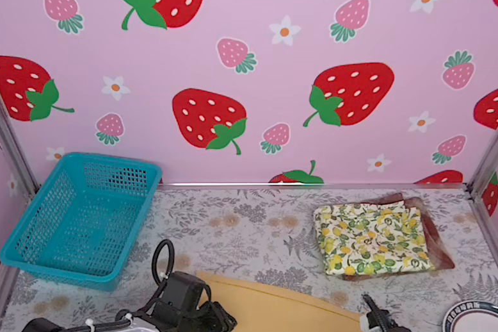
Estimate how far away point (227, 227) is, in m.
1.160
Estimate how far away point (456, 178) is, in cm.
127.7
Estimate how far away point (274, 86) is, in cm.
105.5
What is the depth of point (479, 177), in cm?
123.6
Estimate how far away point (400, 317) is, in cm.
100.0
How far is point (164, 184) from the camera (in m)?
1.278
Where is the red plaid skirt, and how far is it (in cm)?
(440, 257), 107.6 cm
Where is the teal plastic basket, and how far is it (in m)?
(82, 227), 1.158 m
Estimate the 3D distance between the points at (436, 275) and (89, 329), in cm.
82.7
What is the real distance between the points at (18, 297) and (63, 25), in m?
0.583
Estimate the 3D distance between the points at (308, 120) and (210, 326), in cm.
56.3
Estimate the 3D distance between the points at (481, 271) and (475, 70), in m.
0.451
